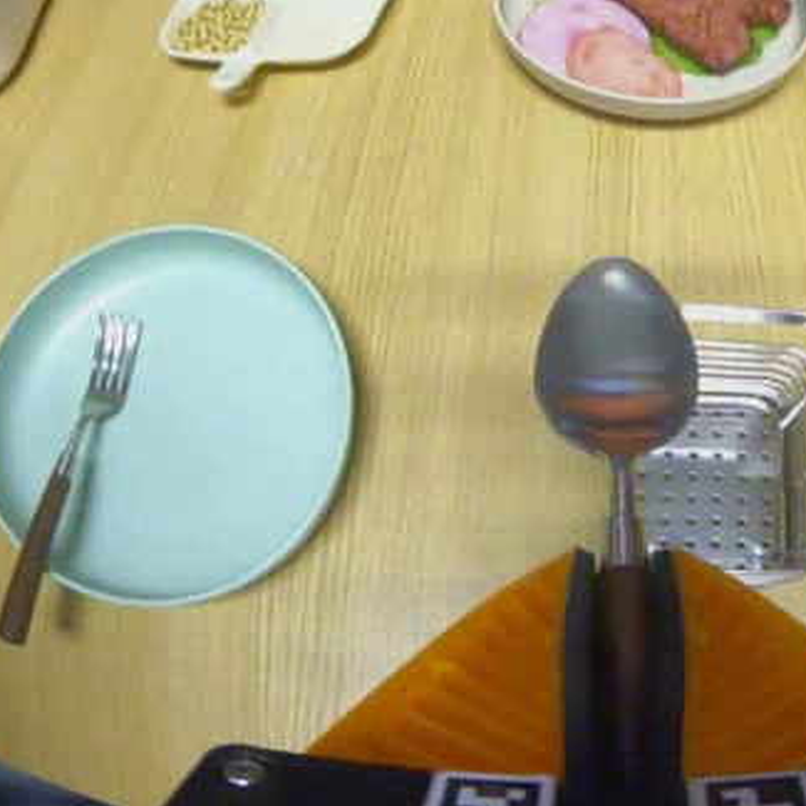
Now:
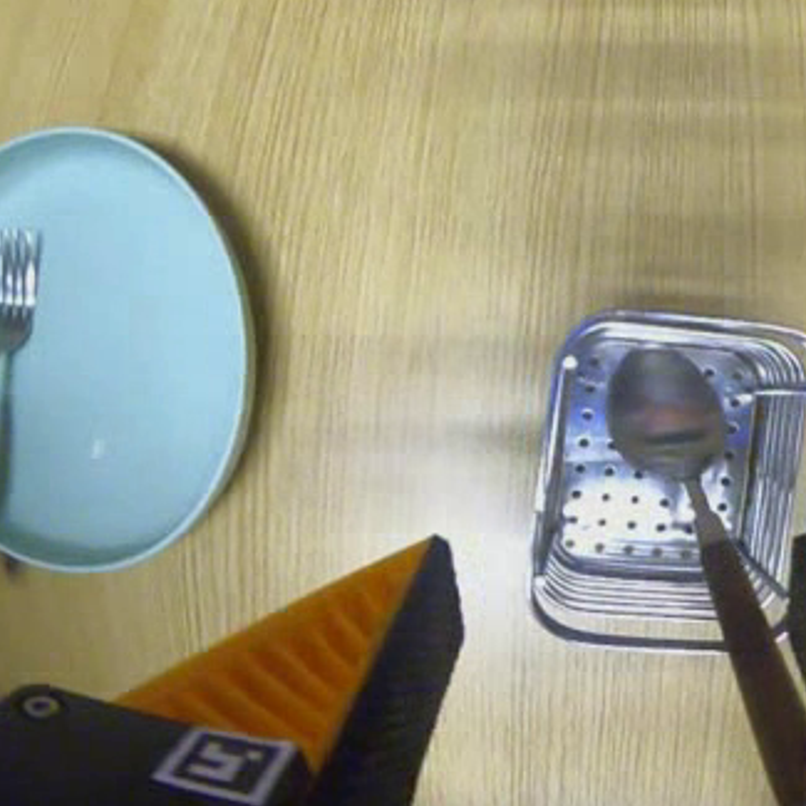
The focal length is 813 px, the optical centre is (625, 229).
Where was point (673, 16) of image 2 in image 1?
[687, 158]
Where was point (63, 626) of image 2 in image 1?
[121, 678]
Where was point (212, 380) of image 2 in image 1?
[312, 434]
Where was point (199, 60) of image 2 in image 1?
[294, 190]
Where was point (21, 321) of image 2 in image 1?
[115, 389]
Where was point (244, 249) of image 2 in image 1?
[344, 329]
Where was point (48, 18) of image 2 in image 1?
[149, 147]
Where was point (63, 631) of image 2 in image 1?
[120, 683]
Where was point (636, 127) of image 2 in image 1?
[665, 238]
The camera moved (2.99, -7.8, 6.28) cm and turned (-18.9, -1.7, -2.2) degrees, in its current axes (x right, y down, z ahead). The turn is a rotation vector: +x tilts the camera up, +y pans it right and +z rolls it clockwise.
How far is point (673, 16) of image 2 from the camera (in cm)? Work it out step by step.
Same point in image 1: (687, 158)
Lens distortion: too large to triangulate
Depth by eye ≈ 33.3 cm
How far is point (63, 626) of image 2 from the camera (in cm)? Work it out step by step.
Same point in image 1: (121, 678)
Lens distortion: too large to triangulate
Depth by eye ≈ 25.1 cm
